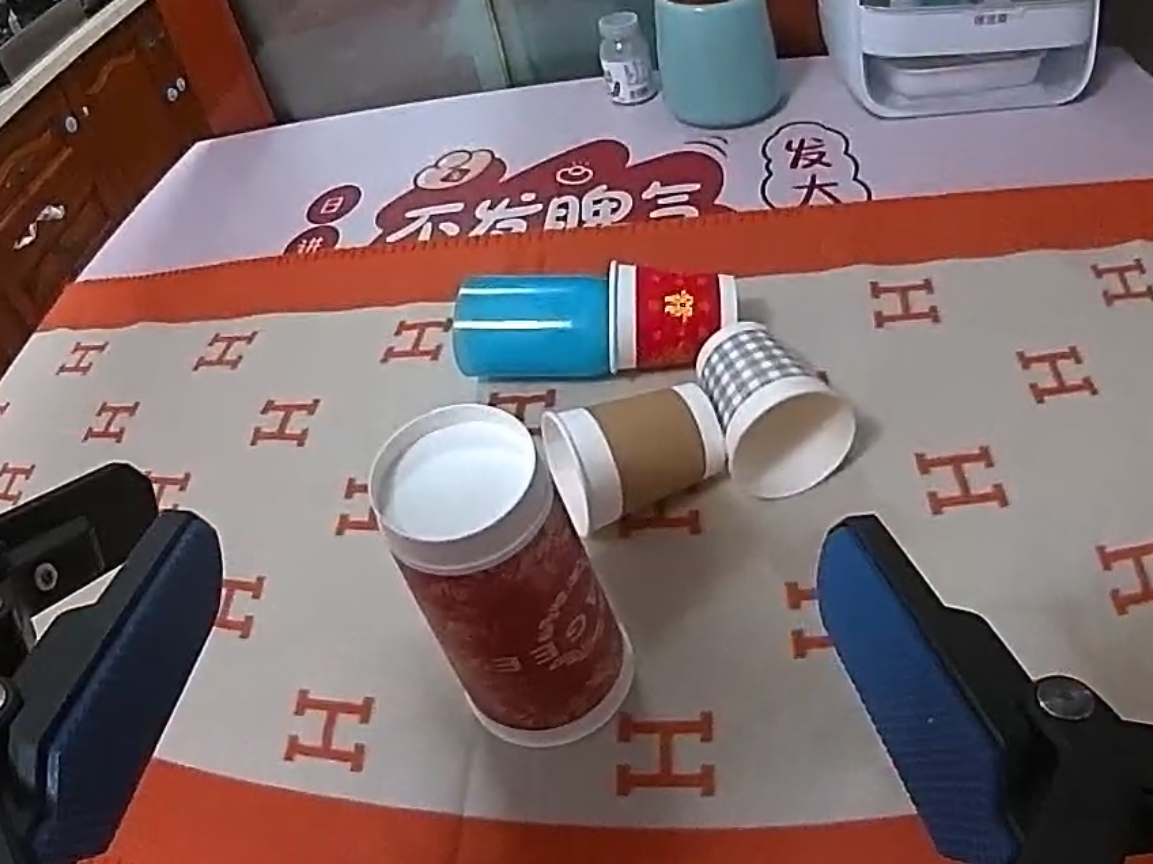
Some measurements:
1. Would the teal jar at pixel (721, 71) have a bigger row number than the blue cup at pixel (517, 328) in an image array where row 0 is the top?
no
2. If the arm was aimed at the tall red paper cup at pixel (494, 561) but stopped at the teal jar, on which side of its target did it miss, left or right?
right
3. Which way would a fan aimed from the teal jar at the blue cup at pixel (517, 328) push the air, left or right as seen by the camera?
left
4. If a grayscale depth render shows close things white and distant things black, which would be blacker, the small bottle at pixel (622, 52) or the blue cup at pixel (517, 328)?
the small bottle
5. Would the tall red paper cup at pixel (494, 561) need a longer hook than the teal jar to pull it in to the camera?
no
